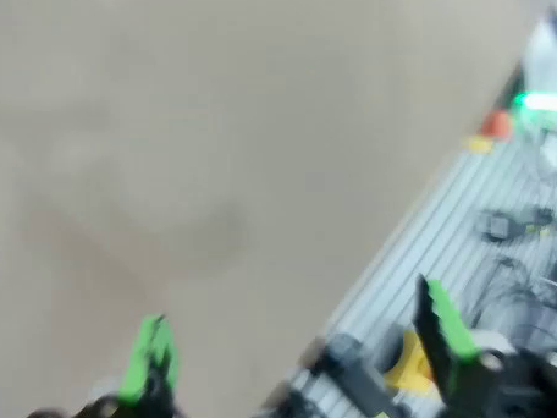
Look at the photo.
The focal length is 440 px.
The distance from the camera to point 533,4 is 442 millimetres.
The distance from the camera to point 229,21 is 279 millimetres.
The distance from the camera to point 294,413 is 503 millimetres.
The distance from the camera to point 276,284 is 327 millimetres.
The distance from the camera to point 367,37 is 332 millimetres.
